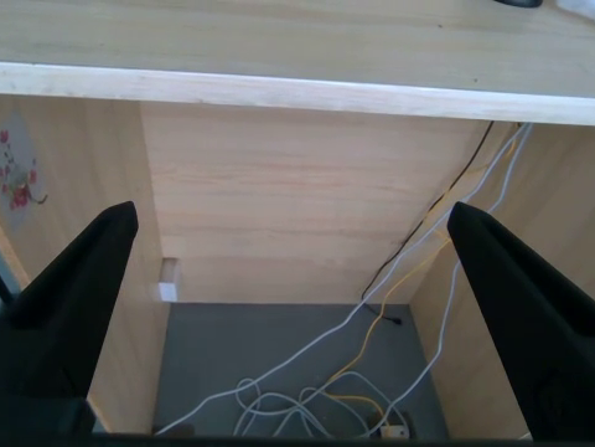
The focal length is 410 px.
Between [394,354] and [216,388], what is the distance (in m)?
0.500

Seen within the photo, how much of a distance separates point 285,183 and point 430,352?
638 mm

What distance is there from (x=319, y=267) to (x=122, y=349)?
1.898ft

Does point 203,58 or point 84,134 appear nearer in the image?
point 203,58

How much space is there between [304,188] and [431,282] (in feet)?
1.575

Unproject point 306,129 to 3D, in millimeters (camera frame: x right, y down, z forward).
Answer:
(16, -181, 803)

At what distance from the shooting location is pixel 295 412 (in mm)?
1014

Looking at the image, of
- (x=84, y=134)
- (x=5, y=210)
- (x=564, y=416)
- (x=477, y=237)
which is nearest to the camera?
(x=564, y=416)

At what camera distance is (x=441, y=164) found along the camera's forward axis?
901 millimetres

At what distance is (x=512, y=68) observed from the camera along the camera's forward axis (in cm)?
28.2

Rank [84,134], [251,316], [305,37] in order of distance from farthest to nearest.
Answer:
[251,316] > [84,134] > [305,37]

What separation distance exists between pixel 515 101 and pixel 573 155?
1.892 feet

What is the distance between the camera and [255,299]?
1.192m

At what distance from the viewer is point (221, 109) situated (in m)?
0.751

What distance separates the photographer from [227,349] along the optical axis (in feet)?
3.564

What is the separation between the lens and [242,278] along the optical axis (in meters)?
1.117

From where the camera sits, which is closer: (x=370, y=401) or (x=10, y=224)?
(x=10, y=224)

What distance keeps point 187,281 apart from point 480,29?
37.09 inches

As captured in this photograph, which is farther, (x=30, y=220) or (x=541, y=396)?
(x=30, y=220)

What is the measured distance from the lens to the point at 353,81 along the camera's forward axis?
0.242 m

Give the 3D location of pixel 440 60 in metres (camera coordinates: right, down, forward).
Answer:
(0.094, -0.107, 0.278)

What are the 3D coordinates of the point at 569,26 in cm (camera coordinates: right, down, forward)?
(22.5, -16.4, 35.9)

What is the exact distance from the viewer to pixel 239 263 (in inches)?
42.04
